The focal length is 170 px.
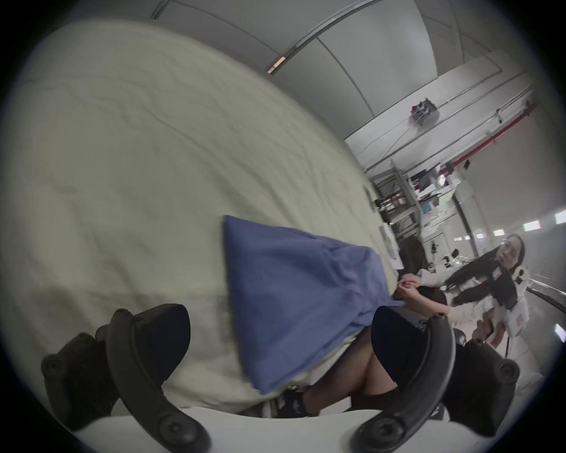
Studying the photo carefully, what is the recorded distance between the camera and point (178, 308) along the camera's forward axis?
7.2 cm

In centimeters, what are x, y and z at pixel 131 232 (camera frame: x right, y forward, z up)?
(-12.7, 10.7, -0.5)

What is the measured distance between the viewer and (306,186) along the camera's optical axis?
35.8 centimetres

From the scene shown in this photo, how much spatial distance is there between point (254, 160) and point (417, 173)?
245.5 cm

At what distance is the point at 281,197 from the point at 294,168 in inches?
4.55

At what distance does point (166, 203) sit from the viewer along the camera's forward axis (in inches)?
5.51

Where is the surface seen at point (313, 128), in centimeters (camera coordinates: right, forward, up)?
(13.0, 65.2, 42.1)

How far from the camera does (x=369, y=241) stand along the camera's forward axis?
1.773 ft

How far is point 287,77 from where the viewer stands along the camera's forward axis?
1032mm

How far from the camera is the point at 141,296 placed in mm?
97

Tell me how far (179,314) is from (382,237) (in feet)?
2.700

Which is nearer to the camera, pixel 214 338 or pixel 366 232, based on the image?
pixel 214 338

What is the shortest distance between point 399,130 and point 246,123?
2592mm

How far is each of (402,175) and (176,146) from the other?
2.110 m

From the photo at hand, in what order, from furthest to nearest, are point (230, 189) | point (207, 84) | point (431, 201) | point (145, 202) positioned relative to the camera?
point (431, 201), point (207, 84), point (230, 189), point (145, 202)

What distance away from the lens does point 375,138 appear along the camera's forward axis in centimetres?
210.0

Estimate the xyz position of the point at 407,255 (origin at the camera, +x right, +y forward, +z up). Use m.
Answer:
(0.653, 0.744, -0.154)

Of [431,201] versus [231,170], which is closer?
[231,170]

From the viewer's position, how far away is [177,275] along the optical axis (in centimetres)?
12.6

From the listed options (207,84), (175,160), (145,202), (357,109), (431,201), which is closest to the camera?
(145,202)

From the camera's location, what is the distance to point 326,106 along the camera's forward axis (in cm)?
136.0

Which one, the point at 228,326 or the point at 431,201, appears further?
the point at 431,201

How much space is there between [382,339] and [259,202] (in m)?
0.208
